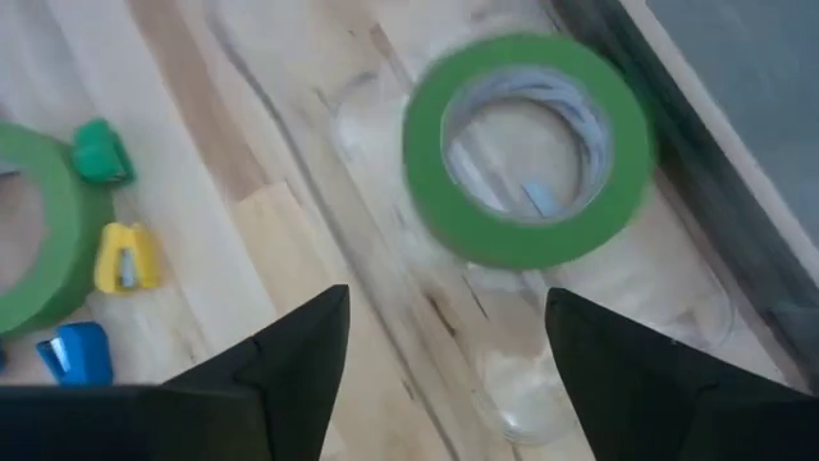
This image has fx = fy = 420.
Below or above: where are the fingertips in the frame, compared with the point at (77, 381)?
above

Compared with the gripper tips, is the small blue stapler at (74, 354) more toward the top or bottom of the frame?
bottom

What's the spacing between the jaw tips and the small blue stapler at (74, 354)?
0.225 m

